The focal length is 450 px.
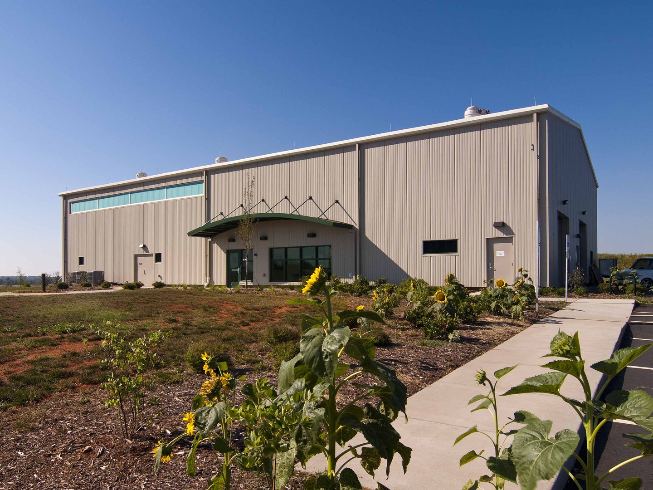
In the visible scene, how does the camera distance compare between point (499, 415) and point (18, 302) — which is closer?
point (499, 415)

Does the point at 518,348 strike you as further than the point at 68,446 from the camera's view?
Yes

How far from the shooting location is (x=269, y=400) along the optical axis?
2.32m

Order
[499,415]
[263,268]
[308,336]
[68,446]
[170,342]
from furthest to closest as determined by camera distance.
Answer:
1. [263,268]
2. [170,342]
3. [499,415]
4. [68,446]
5. [308,336]

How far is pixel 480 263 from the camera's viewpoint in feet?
65.0

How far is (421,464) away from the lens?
130 inches

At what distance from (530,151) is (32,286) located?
32865mm

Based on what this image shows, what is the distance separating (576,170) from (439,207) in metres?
9.79

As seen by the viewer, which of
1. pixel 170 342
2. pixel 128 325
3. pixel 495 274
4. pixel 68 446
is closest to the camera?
pixel 68 446

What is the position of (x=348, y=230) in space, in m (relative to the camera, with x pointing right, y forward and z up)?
(1.14, 23.44, 0.77)

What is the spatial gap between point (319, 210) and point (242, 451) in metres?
21.4

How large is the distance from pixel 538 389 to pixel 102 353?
6809mm

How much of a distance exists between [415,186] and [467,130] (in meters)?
3.41

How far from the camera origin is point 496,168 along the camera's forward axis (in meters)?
19.8

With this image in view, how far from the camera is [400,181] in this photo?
22099 millimetres

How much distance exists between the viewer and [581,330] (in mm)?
9786

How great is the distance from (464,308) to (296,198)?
16.7m

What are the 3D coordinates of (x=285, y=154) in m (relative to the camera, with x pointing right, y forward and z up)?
(-2.37, 25.45, 5.13)

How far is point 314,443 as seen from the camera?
2.03 m

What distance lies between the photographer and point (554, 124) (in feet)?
65.9

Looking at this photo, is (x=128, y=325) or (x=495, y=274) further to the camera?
(x=495, y=274)

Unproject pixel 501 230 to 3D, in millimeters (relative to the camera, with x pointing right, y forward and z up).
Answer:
(7560, 19543, 641)

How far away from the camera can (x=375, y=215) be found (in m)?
22.9
